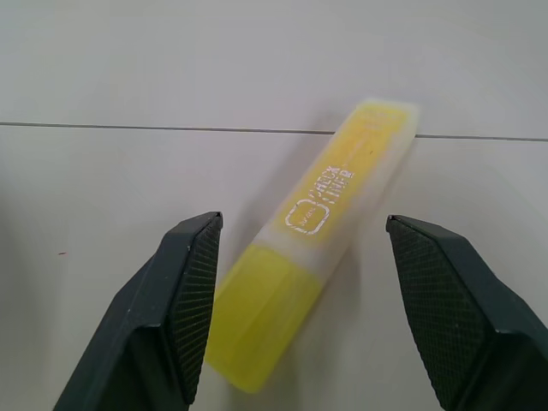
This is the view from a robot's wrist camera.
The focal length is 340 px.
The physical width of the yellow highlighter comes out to 1.1 inches.
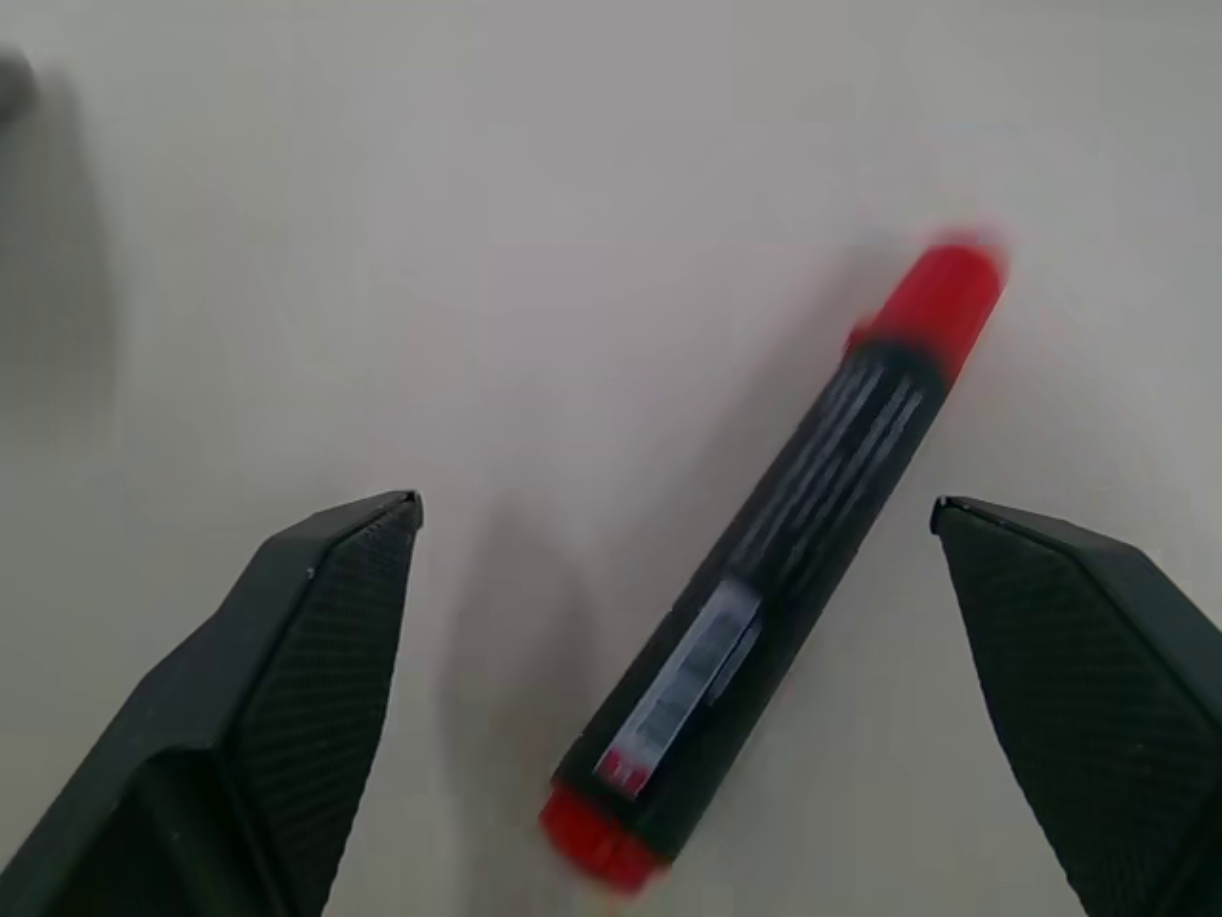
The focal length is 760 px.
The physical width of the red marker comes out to 0.7 inches.
